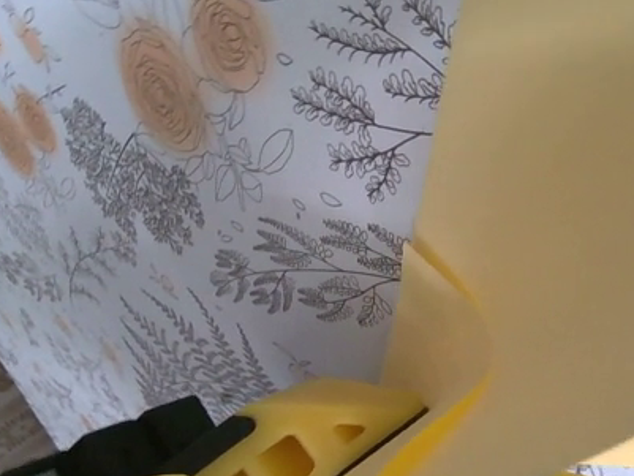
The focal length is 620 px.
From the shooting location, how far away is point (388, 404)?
0.14m

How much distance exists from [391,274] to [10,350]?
50.6cm

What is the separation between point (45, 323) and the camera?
1.401 ft

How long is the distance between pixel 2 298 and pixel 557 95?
47.0cm

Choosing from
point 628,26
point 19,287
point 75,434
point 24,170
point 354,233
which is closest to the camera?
point 628,26

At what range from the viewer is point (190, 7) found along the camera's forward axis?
166 mm

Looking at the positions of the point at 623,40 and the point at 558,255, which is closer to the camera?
the point at 623,40

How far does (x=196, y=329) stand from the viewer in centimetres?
26.1

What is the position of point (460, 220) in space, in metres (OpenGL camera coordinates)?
(0.032, 0.004, -0.135)

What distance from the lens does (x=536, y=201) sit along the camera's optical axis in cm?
11.9

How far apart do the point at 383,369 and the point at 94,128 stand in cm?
14.1

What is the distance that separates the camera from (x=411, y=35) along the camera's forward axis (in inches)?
4.84

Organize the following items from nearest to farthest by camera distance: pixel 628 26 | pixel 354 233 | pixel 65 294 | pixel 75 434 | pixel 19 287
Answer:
pixel 628 26 < pixel 354 233 < pixel 65 294 < pixel 19 287 < pixel 75 434

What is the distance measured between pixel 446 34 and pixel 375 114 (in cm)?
2.7

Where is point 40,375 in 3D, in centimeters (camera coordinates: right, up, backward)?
(-23.3, -11.6, -52.7)

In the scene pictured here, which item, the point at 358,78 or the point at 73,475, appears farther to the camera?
the point at 73,475

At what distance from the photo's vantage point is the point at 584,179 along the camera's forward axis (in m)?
0.11

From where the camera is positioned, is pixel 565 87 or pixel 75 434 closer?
pixel 565 87

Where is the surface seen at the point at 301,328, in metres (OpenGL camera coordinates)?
(-0.005, -0.030, -0.204)

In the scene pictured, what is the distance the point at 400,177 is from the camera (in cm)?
14.3

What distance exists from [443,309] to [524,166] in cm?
4.4

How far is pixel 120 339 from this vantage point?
0.34 meters

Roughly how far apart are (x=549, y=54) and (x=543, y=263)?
41 millimetres
